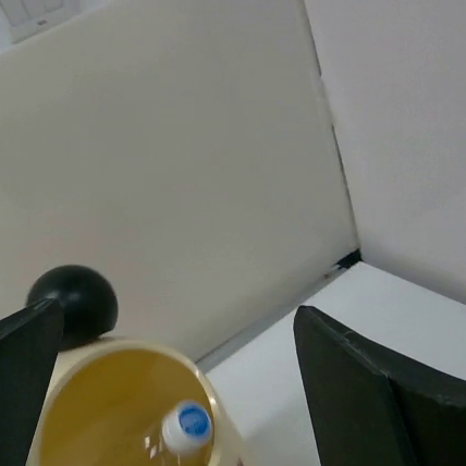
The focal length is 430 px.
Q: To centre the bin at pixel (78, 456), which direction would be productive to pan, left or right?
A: left
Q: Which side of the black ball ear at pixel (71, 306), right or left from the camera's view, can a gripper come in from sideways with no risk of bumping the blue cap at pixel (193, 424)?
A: left
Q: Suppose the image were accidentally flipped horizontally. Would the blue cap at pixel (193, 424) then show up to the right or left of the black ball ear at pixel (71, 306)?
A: left
